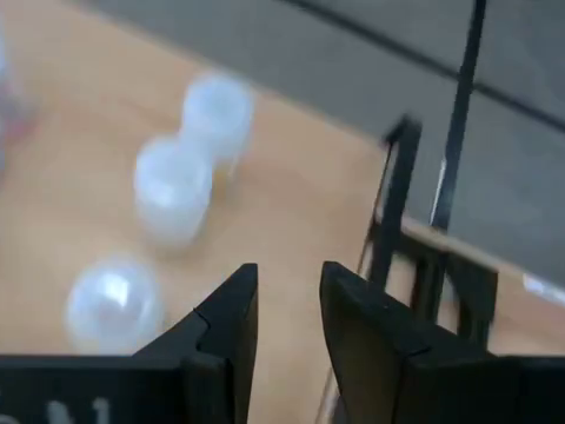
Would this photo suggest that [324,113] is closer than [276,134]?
No

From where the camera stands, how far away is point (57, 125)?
0.206 m

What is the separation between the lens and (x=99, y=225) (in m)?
0.193

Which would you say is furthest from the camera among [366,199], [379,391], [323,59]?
[323,59]

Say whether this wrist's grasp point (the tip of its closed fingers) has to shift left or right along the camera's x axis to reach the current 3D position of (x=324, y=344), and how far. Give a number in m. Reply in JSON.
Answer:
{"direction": "right", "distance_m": 0.020}

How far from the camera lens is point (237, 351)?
64 millimetres

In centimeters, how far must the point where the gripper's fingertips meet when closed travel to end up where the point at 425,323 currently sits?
4.5

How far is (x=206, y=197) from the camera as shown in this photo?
0.164 m

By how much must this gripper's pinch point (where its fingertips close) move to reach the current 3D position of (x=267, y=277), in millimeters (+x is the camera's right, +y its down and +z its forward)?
(-10, 17, 100)

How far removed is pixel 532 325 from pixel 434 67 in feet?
5.399

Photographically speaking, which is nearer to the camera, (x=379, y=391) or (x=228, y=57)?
(x=379, y=391)

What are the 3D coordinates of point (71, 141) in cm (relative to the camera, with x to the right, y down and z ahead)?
(-11.9, -3.9, 20.5)

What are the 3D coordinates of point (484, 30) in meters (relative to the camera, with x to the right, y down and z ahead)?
(0.979, -0.887, 1.933)

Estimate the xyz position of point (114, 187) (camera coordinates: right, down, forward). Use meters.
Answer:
(-0.092, -0.013, 0.203)

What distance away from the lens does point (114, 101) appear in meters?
0.222

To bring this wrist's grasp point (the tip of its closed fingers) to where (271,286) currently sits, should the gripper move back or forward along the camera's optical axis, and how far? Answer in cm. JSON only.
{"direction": "forward", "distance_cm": 9.9}

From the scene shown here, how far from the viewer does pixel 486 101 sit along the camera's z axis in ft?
5.633

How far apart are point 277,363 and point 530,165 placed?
69.41 inches

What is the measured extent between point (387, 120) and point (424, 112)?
17.9 cm

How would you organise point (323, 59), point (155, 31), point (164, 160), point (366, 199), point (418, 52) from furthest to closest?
1. point (418, 52)
2. point (323, 59)
3. point (155, 31)
4. point (366, 199)
5. point (164, 160)

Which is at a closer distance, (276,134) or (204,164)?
(204,164)

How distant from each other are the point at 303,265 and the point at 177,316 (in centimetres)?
7.4

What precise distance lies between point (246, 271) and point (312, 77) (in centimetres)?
162.8

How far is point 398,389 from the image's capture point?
62 mm

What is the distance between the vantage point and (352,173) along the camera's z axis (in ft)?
0.817

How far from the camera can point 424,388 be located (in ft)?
0.178

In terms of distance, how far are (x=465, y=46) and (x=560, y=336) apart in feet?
6.081
